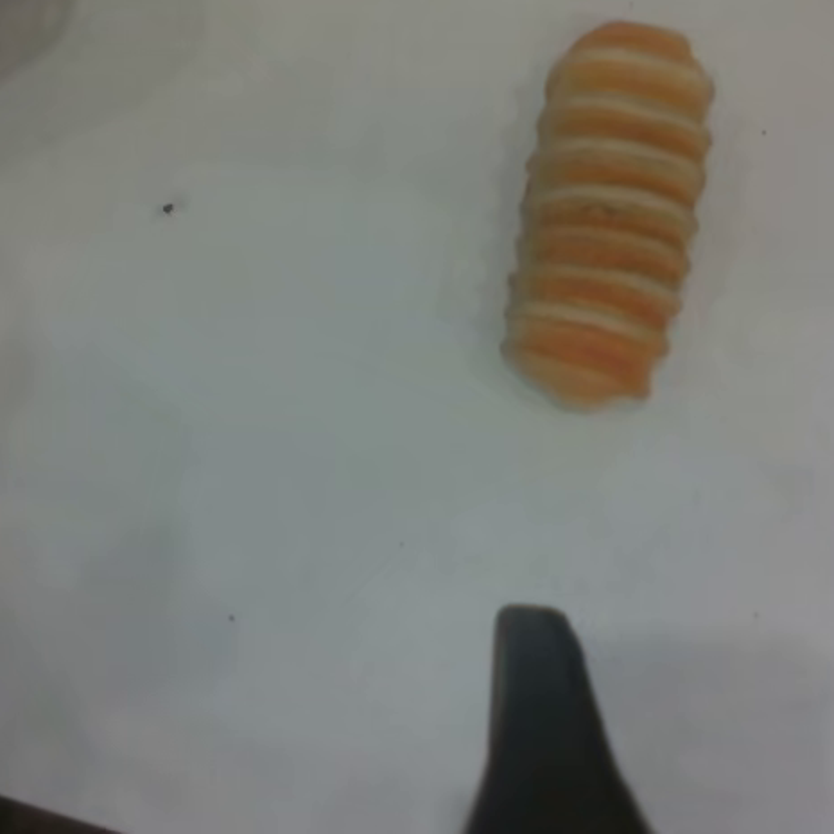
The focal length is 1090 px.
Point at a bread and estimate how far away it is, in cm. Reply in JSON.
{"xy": [616, 171], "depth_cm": 39.7}
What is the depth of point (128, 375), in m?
0.450
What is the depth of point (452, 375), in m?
0.430
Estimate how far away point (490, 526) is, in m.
0.414
